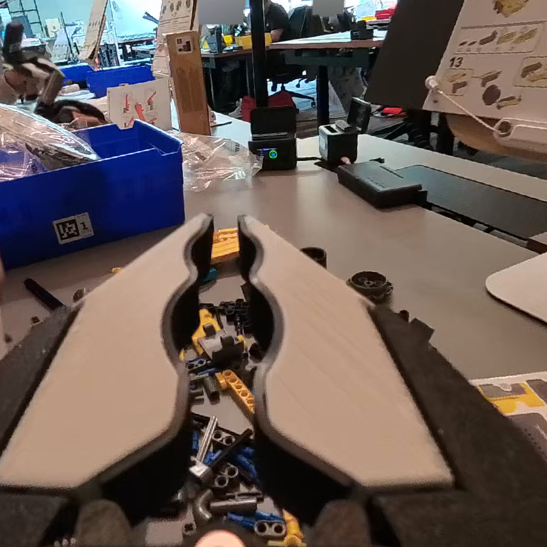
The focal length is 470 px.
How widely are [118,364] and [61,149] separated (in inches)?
19.13

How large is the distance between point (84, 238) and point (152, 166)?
118 millimetres

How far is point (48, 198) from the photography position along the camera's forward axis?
48.4cm

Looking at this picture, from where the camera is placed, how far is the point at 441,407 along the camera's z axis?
7.8 cm

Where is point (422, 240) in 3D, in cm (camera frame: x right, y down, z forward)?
(15.1, -3.5, 50.0)

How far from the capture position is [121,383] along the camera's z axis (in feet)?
0.252

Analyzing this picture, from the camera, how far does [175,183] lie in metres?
0.554

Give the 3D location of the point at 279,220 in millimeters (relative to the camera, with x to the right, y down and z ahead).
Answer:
(3, -66, 578)

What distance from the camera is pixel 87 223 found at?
52.3 cm

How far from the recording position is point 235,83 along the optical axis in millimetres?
4585

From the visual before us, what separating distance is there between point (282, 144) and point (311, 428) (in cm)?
69.6

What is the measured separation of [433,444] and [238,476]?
205mm

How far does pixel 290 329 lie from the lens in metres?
0.092

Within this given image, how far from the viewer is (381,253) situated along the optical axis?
0.483 metres

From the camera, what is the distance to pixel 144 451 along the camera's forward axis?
0.219ft

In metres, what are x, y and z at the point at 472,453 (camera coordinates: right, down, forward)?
(0.028, 0.026, 0.072)
